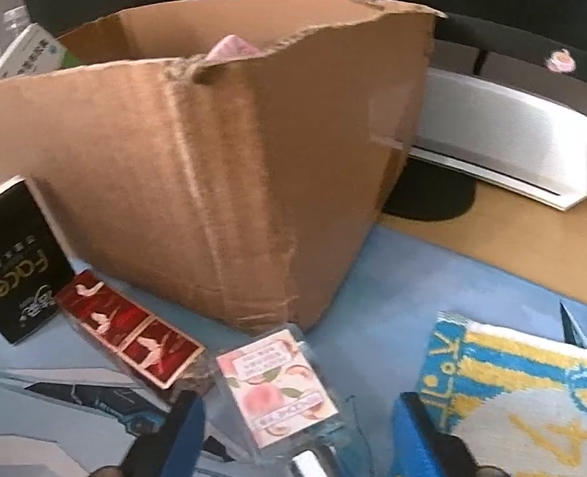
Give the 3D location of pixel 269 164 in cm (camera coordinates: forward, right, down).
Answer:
(9.5, -0.6, -1.8)

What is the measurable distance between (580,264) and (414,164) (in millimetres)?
123

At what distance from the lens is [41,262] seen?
15.1 centimetres

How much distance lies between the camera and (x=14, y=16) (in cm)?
28.8

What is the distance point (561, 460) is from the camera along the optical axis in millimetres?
101

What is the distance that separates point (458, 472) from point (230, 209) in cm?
8.3

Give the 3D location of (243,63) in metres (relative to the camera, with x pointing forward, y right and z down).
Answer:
(0.077, -0.010, -0.037)

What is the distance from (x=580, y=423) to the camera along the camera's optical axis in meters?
0.110

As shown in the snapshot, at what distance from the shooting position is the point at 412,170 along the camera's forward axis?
244mm

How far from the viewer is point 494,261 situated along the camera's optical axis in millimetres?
184

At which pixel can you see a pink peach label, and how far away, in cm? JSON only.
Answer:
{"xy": [278, 395], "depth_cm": 11.0}

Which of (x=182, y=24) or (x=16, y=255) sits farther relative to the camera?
(x=182, y=24)

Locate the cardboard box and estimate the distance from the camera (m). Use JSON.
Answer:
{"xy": [203, 153], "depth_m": 0.090}

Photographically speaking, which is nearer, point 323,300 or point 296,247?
point 296,247

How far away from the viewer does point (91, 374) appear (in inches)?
5.50

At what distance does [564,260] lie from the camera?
0.184m

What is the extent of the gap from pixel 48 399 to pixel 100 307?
0.152ft

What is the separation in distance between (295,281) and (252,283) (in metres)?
0.013
